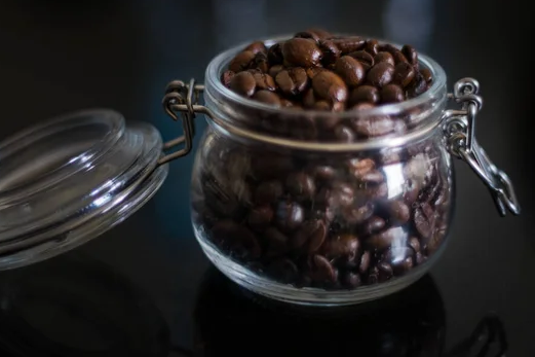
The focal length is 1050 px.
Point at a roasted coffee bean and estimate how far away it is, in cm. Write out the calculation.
Position in the image: (236, 240)
Opposite edges: (214, 226), (260, 254)
Span in pixels = sqrt((260 - 214)^2 + (254 - 226)^2) = 54 px
Real span ≈ 1.6 cm
Depth = focal length * real span / span in pixels = 1050 * 1.6 / 54 = 31.1 cm
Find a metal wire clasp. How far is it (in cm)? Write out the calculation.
Position in the image: (470, 146)
Opposite edges: (454, 84), (504, 215)
Span in pixels = sqrt((504 - 454)^2 + (215 - 84)^2) = 140 px
Real span ≈ 4.3 cm
Depth = focal length * real span / span in pixels = 1050 * 4.3 / 140 = 32.2 cm
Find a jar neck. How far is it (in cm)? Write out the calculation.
Position in the image: (323, 122)
Opposite edges: (206, 106), (441, 120)
Span in pixels = sqrt((441 - 206)^2 + (120 - 106)^2) = 235 px
Real span ≈ 6.7 cm
Depth = focal length * real span / span in pixels = 1050 * 6.7 / 235 = 29.9 cm
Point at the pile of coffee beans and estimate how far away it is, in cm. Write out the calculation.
Position in the image: (322, 212)
Opposite edges: (193, 206), (448, 216)
Span in pixels = sqrt((448 - 193)^2 + (216 - 206)^2) = 255 px
Real span ≈ 7.3 cm
Depth = focal length * real span / span in pixels = 1050 * 7.3 / 255 = 30.1 cm
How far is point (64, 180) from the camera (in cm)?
32.7
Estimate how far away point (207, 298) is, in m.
0.329
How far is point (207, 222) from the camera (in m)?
0.319
